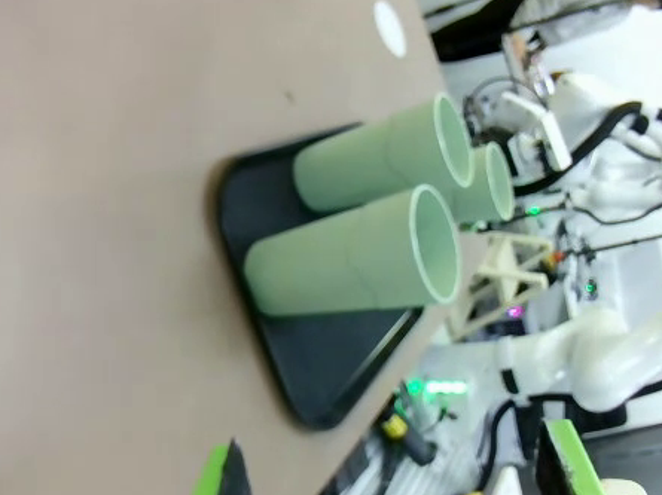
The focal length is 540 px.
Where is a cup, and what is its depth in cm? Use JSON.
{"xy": [384, 254], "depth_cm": 36.7}
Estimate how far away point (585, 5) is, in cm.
209.1
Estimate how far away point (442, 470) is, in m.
1.05
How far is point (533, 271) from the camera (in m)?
2.22
